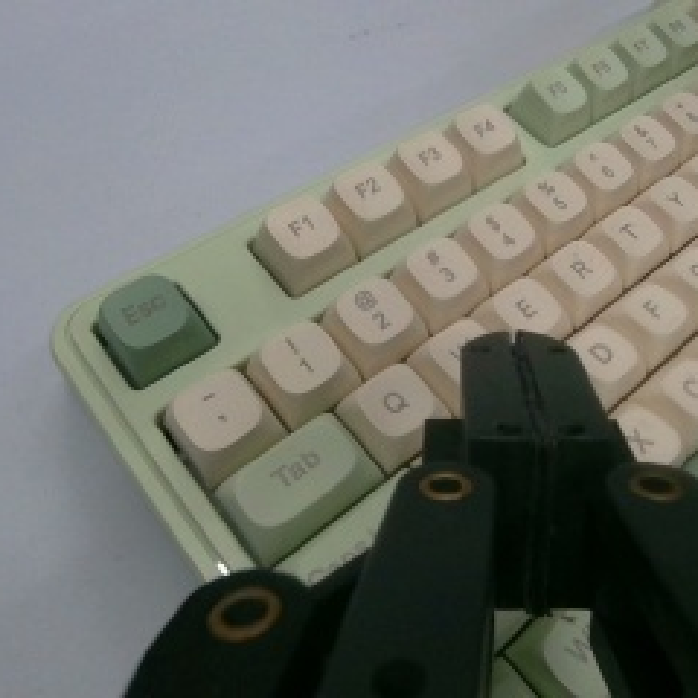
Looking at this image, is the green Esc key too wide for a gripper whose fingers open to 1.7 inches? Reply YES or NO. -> NO
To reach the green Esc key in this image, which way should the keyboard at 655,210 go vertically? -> down
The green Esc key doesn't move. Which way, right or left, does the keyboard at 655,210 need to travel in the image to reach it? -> left
